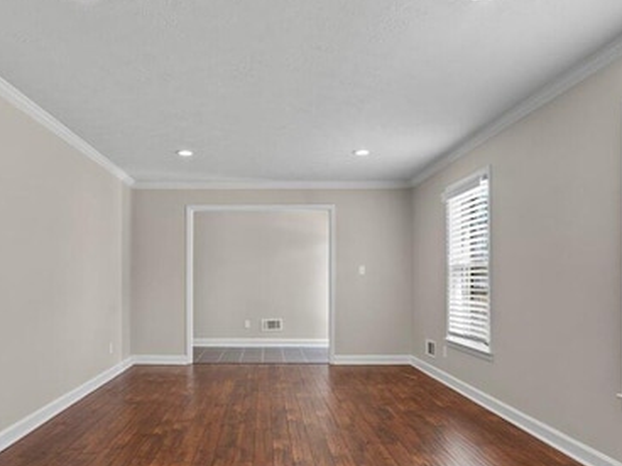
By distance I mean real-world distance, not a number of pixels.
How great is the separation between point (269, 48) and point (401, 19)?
722mm

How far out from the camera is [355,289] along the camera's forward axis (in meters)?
6.69

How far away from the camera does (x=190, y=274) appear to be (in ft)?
21.1

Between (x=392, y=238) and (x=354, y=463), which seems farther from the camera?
(x=392, y=238)

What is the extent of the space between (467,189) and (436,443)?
2580 millimetres

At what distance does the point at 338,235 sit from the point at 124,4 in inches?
184

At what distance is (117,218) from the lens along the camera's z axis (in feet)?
18.8

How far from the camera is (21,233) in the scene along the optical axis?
3365mm

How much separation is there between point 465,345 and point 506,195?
1.58 meters

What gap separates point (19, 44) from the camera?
2.69m

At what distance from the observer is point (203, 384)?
523 cm

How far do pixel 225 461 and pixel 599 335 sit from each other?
7.82ft

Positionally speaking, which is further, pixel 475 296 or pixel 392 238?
pixel 392 238

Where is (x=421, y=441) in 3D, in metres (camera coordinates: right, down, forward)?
(0.77, 1.48, 3.47)

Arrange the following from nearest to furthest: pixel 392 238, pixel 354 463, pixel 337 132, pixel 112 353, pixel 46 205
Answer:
pixel 354 463 → pixel 46 205 → pixel 337 132 → pixel 112 353 → pixel 392 238

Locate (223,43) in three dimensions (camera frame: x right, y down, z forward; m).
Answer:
(-0.49, -1.05, 2.76)

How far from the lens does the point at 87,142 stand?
4580 mm

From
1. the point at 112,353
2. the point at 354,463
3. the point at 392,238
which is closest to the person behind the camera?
the point at 354,463

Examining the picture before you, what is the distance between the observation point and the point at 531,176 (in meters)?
3.88

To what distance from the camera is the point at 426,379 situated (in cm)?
569

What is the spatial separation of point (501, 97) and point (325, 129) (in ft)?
4.49

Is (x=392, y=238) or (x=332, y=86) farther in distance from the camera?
(x=392, y=238)

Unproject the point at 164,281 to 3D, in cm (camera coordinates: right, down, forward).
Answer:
(-198, 65, 639)
